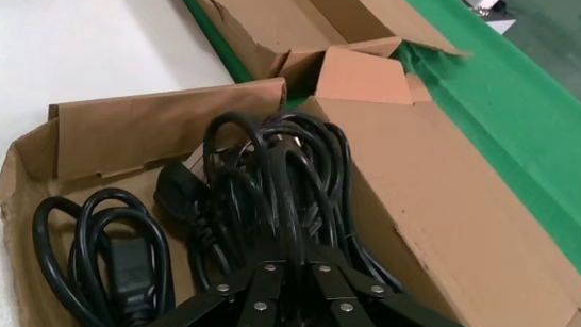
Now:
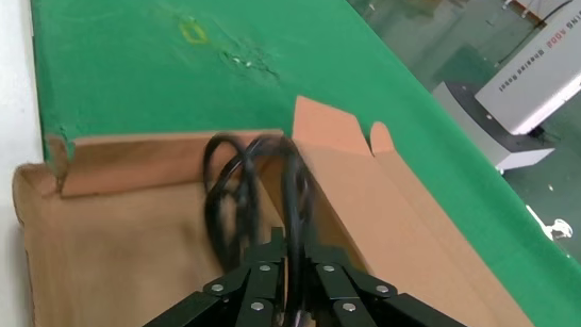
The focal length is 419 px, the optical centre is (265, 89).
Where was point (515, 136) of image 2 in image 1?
[481, 10]
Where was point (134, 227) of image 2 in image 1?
out of view
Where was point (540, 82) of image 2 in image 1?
out of view
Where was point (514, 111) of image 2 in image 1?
out of view
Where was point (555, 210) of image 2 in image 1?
hidden
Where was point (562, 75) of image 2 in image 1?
out of view
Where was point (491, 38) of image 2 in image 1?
out of view
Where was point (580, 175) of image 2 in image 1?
[542, 47]
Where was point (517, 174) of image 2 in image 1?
hidden
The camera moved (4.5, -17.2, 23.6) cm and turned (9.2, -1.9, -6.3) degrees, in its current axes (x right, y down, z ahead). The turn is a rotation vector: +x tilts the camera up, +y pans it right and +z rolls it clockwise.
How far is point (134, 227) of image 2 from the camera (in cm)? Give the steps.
Same point in image 1: out of view, so can't triangulate
Depth ≈ 28.8 cm
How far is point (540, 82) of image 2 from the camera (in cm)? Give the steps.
Same point in image 1: out of view, so can't triangulate
Depth ≈ 200.9 cm
